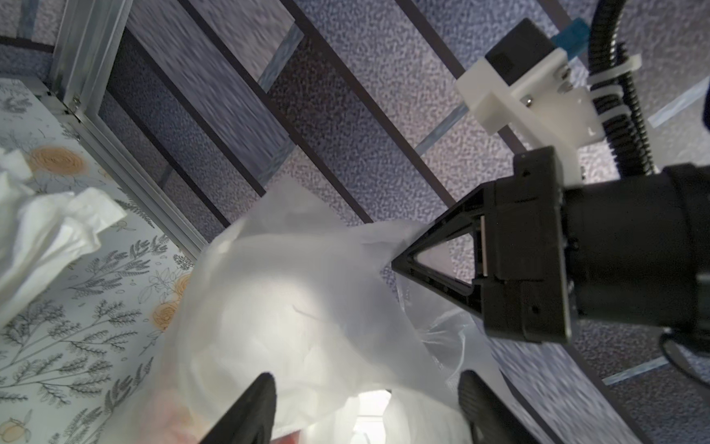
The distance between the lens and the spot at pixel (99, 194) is 112mm.
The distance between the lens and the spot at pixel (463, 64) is 268mm.
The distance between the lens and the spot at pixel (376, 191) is 334mm.
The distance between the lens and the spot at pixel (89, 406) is 221mm.
